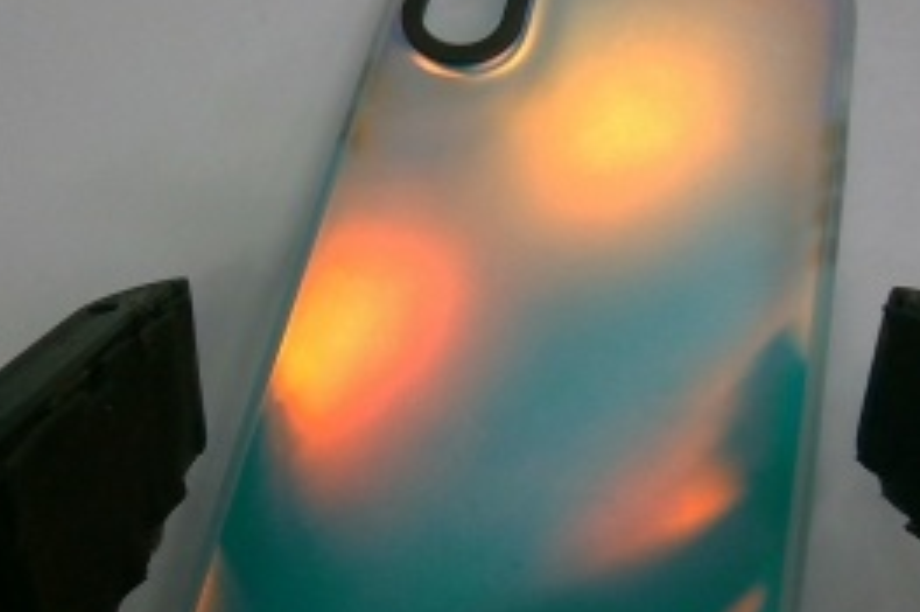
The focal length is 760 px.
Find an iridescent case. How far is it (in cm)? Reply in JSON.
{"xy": [508, 543], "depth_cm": 8.7}
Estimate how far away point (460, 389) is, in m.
0.093
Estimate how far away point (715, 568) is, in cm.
8.7
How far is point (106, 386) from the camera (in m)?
0.072
